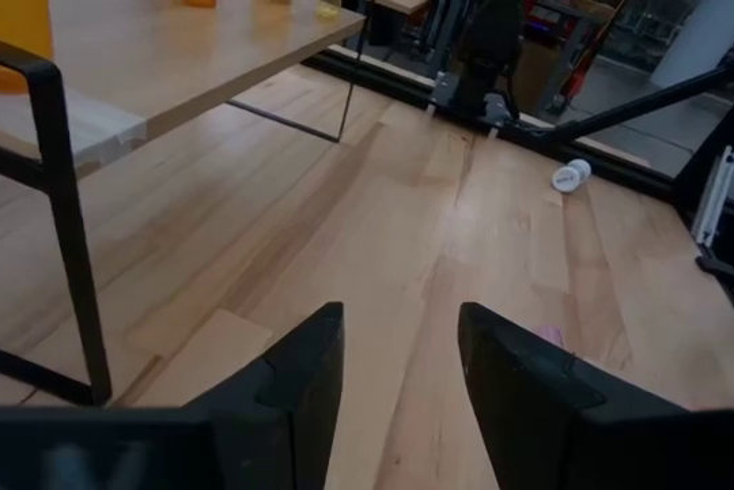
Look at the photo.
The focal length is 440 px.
Query: Tell me whether the big yellow bottle at (14,21) is left or right of the end effector.
Result: left
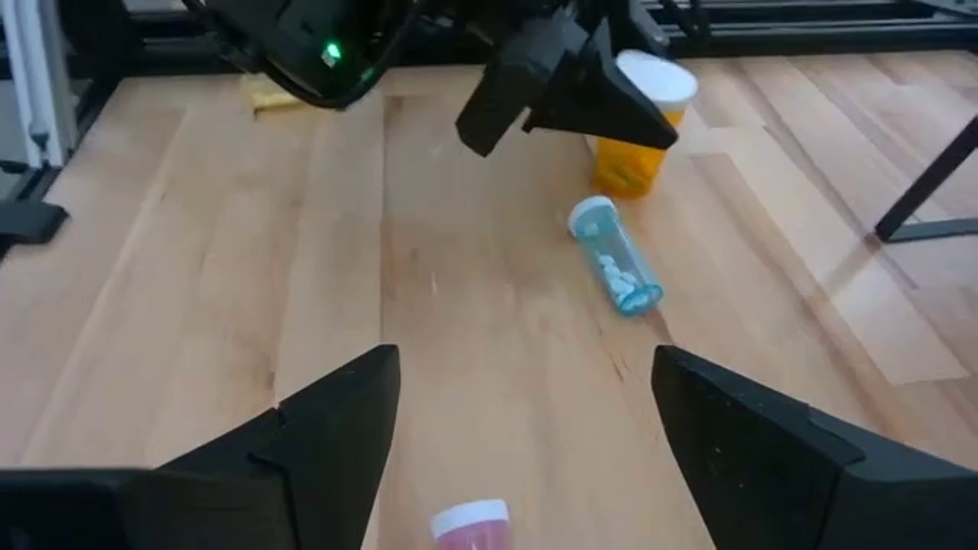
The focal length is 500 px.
Query: Tell me whether the white cap at (466,514) is left or right of the end effector.
Result: left
